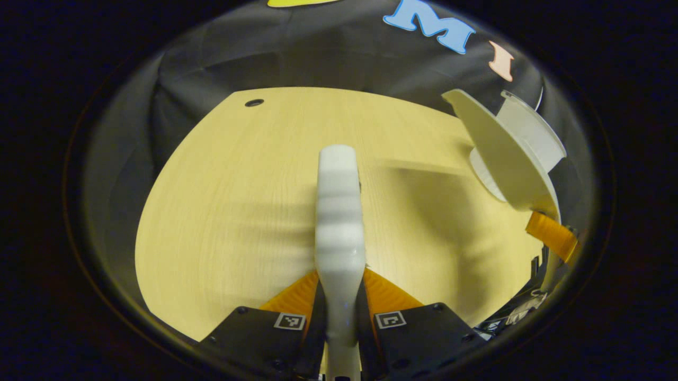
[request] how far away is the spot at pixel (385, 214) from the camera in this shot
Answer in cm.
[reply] 24.0 cm
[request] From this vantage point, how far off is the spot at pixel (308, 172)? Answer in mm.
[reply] 269 mm
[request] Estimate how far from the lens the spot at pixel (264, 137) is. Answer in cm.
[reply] 31.2 cm
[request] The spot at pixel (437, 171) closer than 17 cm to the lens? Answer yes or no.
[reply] no
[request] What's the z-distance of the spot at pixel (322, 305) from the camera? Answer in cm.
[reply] 8.5 cm
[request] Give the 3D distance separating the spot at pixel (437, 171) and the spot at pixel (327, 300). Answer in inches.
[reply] 13.6 in
